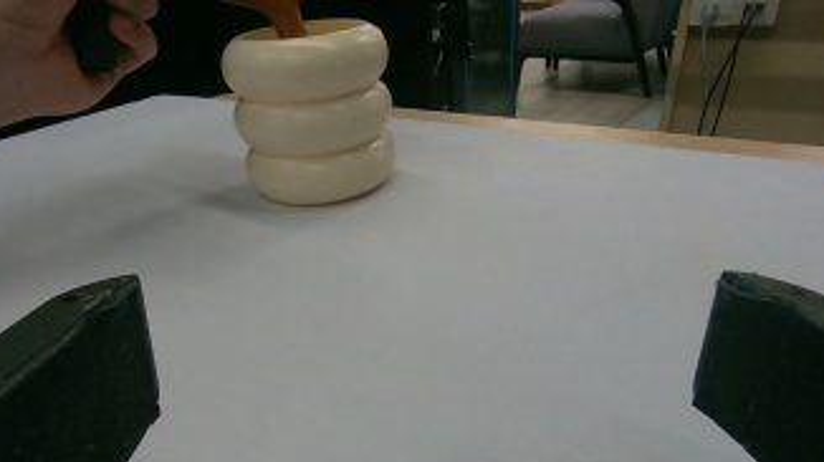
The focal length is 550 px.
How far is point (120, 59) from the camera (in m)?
0.324
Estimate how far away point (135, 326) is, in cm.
8.5
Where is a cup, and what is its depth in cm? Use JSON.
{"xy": [312, 114], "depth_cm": 32.2}
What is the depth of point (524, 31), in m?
3.157
